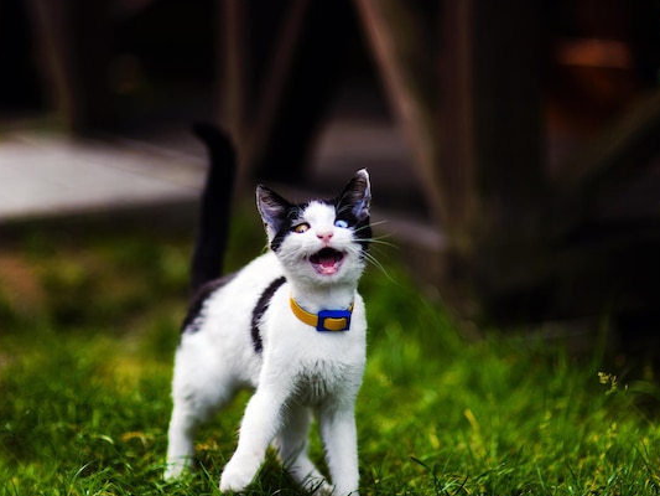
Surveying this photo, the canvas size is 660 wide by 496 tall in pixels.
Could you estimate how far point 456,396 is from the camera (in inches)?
125

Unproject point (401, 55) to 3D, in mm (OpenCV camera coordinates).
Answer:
(262, -703, 3811)

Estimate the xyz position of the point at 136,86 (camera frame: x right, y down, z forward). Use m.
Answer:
(-1.67, -1.40, 9.03)

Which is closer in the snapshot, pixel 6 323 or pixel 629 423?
pixel 629 423

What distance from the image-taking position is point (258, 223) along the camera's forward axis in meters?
4.76

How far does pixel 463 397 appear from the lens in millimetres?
3136

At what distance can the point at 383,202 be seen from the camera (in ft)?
16.0

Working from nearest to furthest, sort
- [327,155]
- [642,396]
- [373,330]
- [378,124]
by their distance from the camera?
[642,396] < [373,330] < [327,155] < [378,124]

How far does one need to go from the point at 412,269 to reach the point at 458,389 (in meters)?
0.87

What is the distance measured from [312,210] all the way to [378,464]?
824mm

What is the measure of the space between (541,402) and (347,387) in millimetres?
1175

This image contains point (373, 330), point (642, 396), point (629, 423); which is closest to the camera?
point (629, 423)

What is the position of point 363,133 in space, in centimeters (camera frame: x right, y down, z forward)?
(23, -78, 709)

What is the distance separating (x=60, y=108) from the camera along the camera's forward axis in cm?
679

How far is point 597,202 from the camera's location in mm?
3804

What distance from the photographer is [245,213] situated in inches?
193

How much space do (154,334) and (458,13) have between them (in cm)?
159

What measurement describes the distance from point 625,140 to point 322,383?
6.88 feet

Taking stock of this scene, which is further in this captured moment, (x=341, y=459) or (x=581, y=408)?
(x=581, y=408)

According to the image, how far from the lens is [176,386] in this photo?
230cm

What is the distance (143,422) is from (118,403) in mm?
134

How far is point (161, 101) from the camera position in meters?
8.29

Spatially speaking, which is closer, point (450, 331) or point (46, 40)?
point (450, 331)
